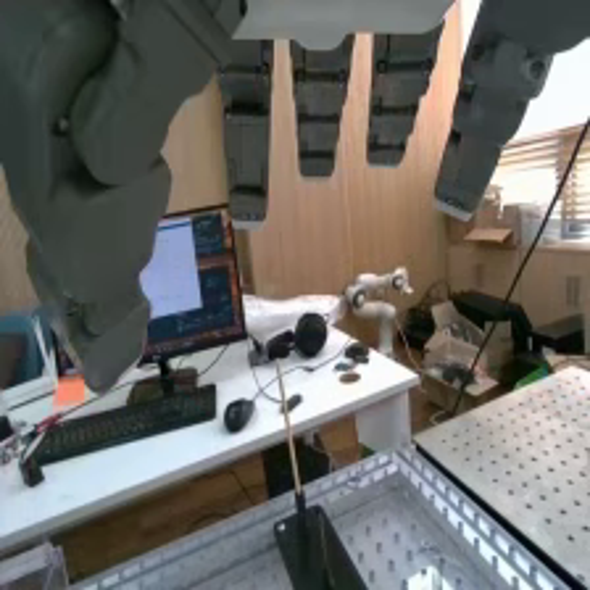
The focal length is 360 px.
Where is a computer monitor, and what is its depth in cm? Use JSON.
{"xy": [190, 280], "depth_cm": 107.8}
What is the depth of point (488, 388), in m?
2.159
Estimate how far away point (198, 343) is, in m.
1.082
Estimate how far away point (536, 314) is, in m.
2.623
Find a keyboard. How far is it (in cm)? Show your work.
Position in the image: (75, 438)
Edges: (38, 447), (214, 402)
Apparent span = sqrt((214 - 38)**2 + (447 - 402)**2) = 182 px
True span ~ 43.0 cm
Distance = focal length * true span / apparent span = 360 * 43.0 / 182 = 85.1 cm
